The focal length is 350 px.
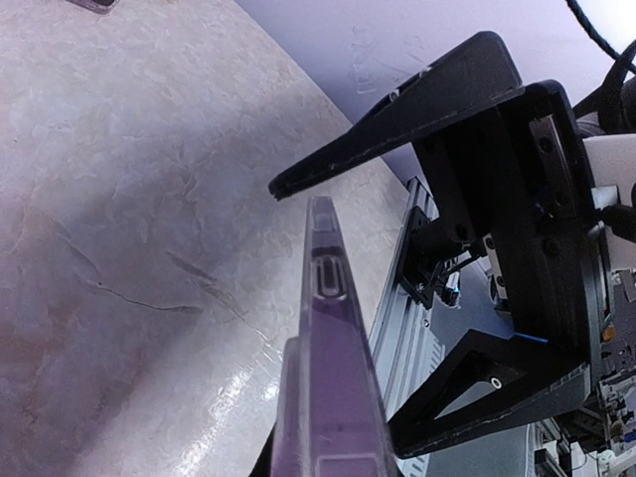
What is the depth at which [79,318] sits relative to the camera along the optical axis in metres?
0.161

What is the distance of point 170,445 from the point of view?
162mm

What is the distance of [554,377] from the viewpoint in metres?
0.097

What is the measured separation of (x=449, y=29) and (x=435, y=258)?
1.283ft

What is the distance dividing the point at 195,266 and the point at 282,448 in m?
0.188

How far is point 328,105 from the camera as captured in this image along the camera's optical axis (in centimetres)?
54.1

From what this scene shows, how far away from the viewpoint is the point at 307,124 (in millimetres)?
456

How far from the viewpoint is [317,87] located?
54.8cm

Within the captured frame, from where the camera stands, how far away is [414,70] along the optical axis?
1.837 ft

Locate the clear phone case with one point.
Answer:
(327,377)

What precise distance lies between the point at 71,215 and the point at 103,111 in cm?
10.1

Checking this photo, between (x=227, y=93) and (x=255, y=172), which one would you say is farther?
(x=227, y=93)

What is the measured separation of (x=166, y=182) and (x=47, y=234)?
10.4 cm

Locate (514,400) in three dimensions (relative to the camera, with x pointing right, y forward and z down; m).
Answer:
(0.066, 0.097, 0.054)

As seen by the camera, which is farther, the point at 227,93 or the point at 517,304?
the point at 227,93

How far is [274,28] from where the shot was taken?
590 millimetres

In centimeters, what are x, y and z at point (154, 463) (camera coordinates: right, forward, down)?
(-9.0, 15.0, 12.3)

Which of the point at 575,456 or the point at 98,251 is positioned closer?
the point at 98,251
